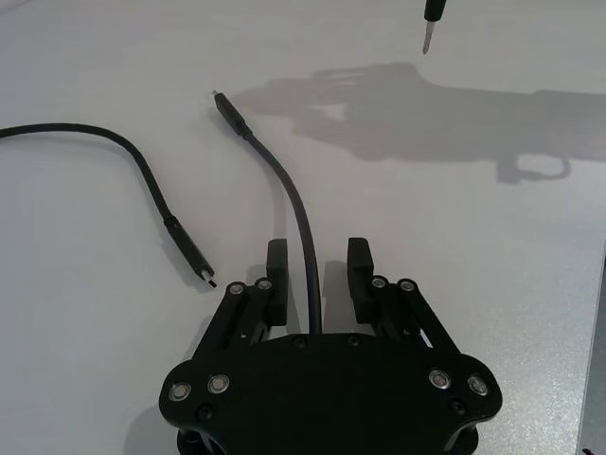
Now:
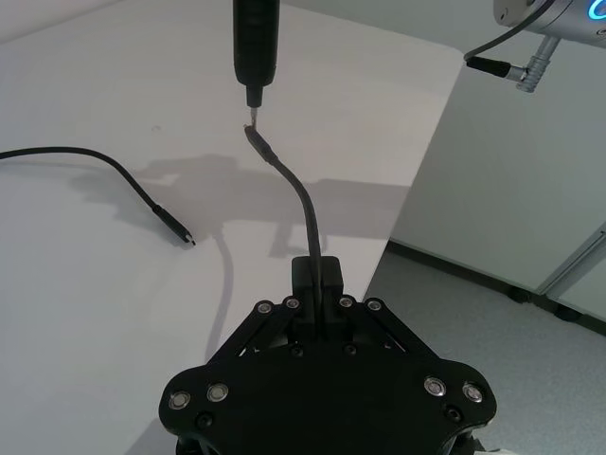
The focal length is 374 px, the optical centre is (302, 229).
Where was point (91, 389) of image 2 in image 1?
out of view
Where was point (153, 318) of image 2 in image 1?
hidden
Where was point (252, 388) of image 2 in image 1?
on the gripper
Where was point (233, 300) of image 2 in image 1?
hidden
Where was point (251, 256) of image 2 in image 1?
hidden
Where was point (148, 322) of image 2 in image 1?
hidden
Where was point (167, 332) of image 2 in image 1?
hidden
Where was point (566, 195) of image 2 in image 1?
out of view
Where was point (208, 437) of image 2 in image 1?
on the gripper
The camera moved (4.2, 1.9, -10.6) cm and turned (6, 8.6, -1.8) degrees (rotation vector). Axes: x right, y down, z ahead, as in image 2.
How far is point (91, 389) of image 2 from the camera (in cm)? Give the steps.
Match in image 1: out of view, so can't triangulate
Depth ≈ 19.7 cm
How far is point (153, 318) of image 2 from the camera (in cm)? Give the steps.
Match in image 1: hidden, so can't triangulate
Depth ≈ 23.4 cm
